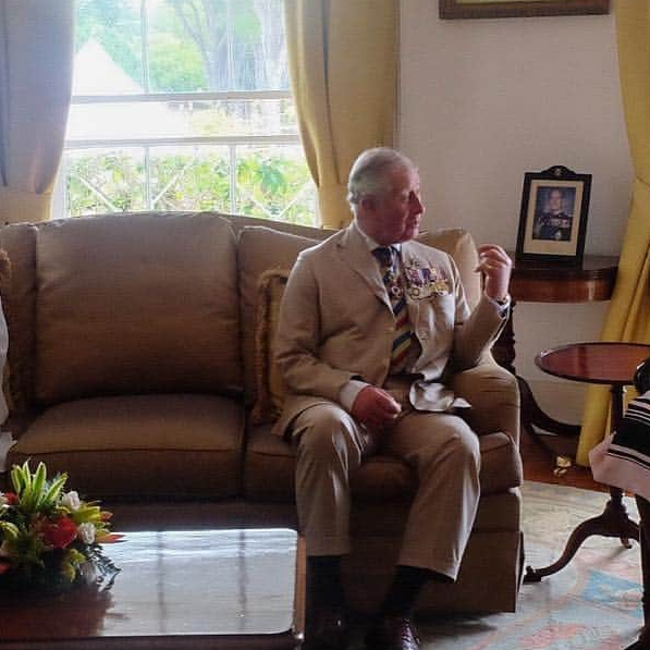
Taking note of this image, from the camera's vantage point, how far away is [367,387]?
3.21 metres

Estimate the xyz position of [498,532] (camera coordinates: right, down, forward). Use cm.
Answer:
(43, 51, 322)

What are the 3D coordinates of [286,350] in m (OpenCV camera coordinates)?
(-0.10, 0.06, 3.32)

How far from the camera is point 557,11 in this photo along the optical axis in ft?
15.6

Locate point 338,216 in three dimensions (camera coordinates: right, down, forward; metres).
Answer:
(0.05, -0.41, 4.89)

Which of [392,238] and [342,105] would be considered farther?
[342,105]

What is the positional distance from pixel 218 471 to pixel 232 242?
80 cm

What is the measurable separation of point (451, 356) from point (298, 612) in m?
1.34

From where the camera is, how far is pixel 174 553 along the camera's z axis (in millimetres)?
2488

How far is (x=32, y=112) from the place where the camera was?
4.86 metres

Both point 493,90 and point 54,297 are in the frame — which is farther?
point 493,90

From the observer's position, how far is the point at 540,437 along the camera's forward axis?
4.98m

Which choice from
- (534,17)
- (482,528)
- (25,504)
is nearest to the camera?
(25,504)

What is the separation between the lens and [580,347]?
375 centimetres

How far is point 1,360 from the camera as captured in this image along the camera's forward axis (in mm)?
3435

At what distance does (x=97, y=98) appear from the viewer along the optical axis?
16.7ft

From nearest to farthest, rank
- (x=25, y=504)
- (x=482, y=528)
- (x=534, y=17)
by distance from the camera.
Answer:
(x=25, y=504) < (x=482, y=528) < (x=534, y=17)

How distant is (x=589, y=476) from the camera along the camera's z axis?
14.8 ft

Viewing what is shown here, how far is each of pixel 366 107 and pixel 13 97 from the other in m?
1.33

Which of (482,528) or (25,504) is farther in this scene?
(482,528)

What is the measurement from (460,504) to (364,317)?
0.56 m

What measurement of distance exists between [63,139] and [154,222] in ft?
4.48

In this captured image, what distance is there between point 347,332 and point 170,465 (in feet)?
1.84
